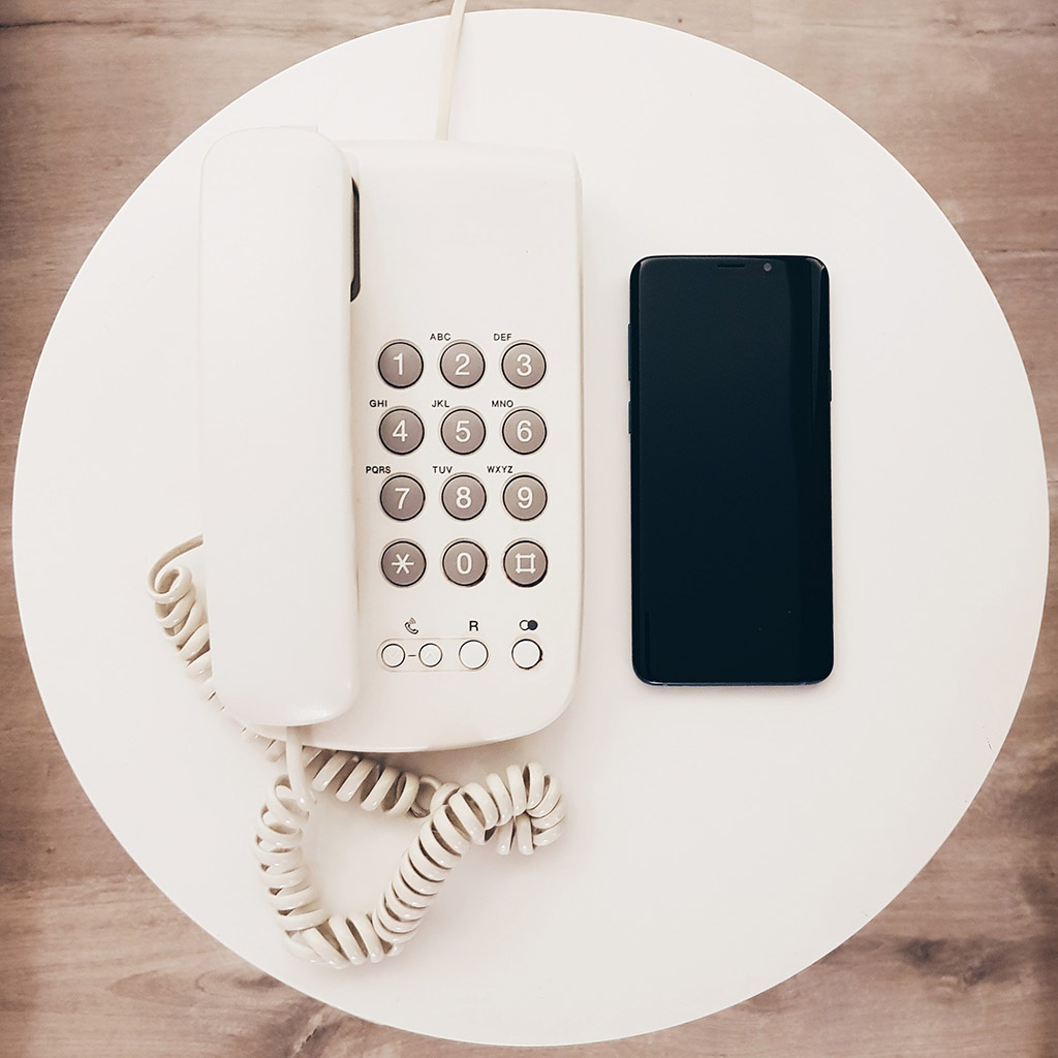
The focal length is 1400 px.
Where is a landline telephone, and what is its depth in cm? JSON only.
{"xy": [385, 490], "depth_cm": 46.6}
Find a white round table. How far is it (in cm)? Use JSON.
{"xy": [635, 759], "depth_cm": 50.3}
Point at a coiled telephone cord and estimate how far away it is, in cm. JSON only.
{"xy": [370, 787], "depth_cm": 48.8}
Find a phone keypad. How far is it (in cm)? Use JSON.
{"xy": [464, 485], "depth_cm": 46.6}
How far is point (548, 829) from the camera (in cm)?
48.4
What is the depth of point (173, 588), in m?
0.486
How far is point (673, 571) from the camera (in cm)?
50.9
